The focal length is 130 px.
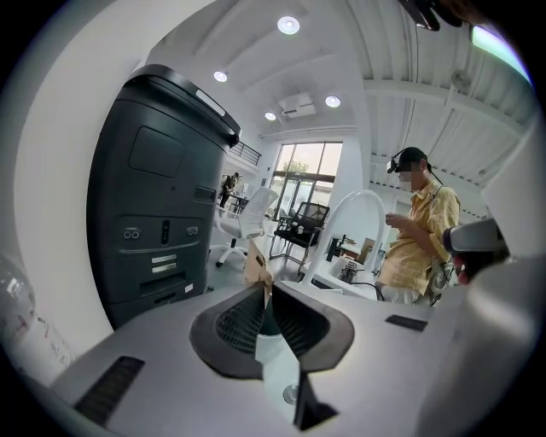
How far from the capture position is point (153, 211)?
31.3 centimetres

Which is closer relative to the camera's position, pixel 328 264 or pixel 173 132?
pixel 173 132

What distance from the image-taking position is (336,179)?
172.41 inches

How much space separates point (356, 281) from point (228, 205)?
4873 mm

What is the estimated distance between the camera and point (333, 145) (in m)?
4.649

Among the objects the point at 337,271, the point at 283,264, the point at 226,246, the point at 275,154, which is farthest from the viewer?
the point at 275,154

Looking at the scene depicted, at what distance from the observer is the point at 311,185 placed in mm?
5169

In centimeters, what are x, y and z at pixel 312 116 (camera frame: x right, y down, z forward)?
(174.8, -431.5, 446.0)

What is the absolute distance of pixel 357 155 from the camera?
396.3 centimetres

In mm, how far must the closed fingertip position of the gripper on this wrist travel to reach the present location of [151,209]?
424

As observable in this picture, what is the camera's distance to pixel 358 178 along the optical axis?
3.938 meters

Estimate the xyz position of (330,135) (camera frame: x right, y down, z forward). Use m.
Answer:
(2.417, -3.400, 4.441)

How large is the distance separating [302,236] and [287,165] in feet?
16.359

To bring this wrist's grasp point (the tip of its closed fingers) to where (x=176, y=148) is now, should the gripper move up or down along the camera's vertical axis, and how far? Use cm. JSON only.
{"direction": "up", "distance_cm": 26.9}

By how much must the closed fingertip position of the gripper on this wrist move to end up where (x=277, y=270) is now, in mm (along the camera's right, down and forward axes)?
(74, 617, 1461)

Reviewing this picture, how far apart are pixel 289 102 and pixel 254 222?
536.2 centimetres

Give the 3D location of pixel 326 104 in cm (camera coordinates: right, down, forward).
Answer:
(202.1, -419.4, 359.3)

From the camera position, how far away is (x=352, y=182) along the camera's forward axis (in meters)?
4.051

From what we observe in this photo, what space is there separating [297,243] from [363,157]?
8.140 feet

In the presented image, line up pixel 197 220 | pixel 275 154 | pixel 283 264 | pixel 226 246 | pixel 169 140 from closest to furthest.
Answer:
pixel 169 140, pixel 197 220, pixel 226 246, pixel 283 264, pixel 275 154

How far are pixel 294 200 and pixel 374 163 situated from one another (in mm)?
3515

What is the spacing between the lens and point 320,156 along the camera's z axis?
4.980 m

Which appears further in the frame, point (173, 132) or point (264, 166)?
point (264, 166)

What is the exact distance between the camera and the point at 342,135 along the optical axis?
4.222 metres

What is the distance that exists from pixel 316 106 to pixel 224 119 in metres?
5.581

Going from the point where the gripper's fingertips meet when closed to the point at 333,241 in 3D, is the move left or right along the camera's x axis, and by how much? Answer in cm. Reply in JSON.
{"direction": "right", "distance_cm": 44.3}

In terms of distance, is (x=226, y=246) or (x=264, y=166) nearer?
(x=226, y=246)
